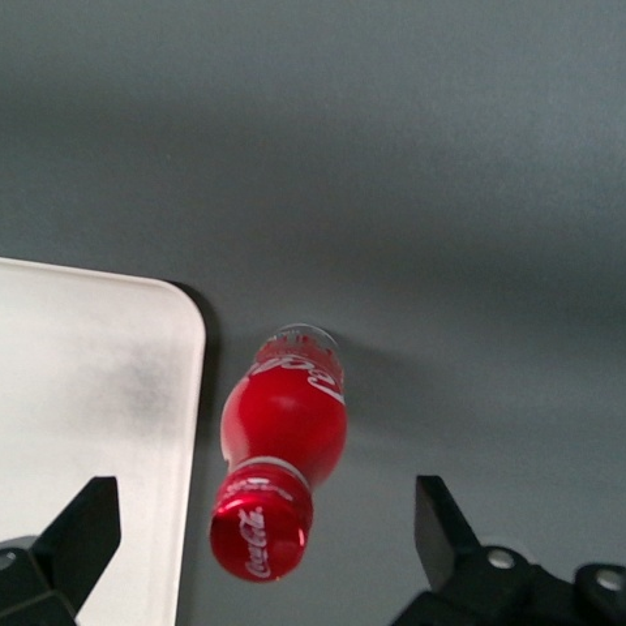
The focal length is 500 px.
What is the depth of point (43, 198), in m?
0.296
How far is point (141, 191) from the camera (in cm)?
29.4
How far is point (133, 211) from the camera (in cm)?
29.6
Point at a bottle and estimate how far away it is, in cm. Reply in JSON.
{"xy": [284, 423], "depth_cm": 16.6}
